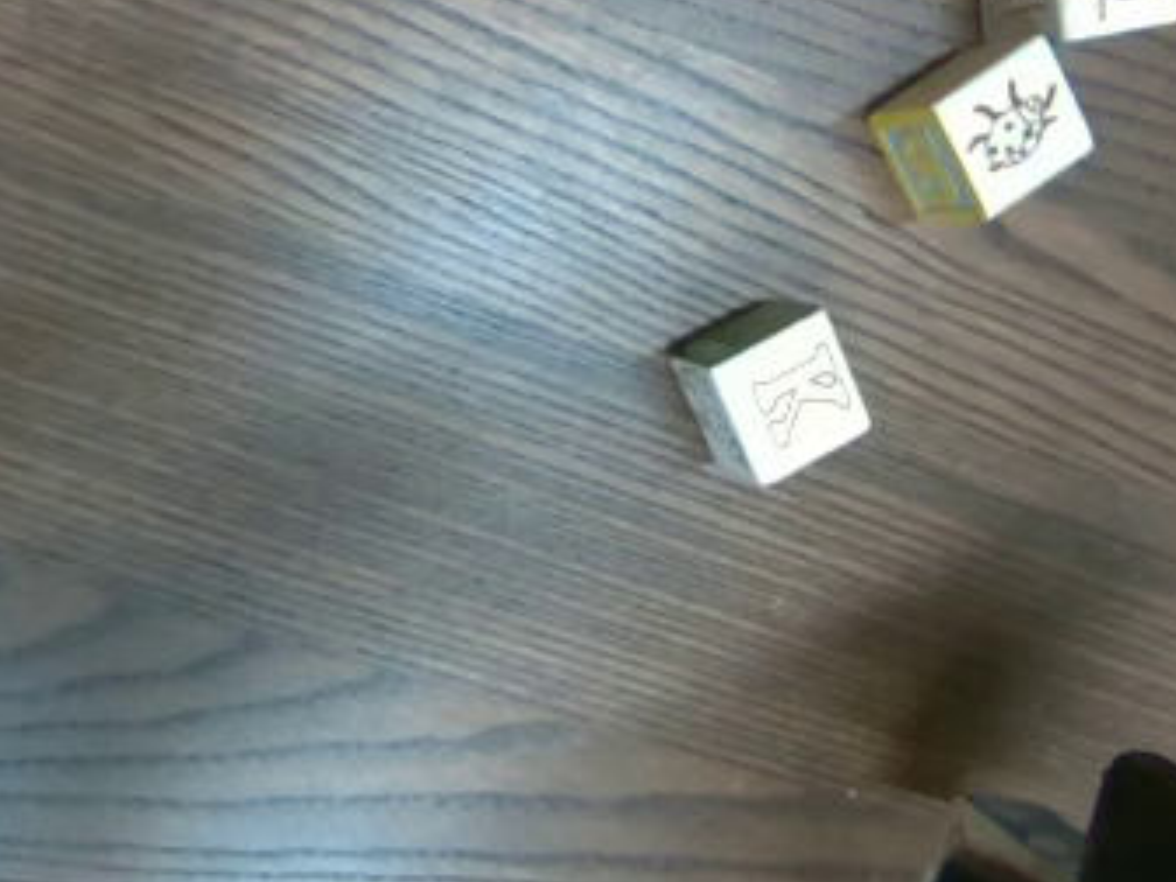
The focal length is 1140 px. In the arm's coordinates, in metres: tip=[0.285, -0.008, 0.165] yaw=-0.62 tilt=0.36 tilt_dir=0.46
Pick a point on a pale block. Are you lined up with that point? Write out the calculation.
Pale block: pixel (985, 131)
Where the gripper would land: (335, 453)
Error right in the image: about 0.139 m
Error up in the image: about 0.075 m
Image right, in the arm's axes = (cos(yaw), sin(yaw)) = (cos(-0.62), sin(-0.62)) = (0.814, -0.581)
Image up, in the arm's axes = (-sin(yaw), cos(yaw)) = (0.581, 0.814)
Move = error right * image right + error up * image up = 0.139 * (0.814, -0.581) + 0.075 * (0.581, 0.814) = (0.157, -0.020) m
Target = tip + move = (0.285, -0.008) + (0.157, -0.020) = (0.442, -0.028) m
Length of the move = sqrt(0.157^2 + (-0.020)^2) = 0.158 m
Lined up (within 0.02 m)? 0.158 >= 0.02, so no
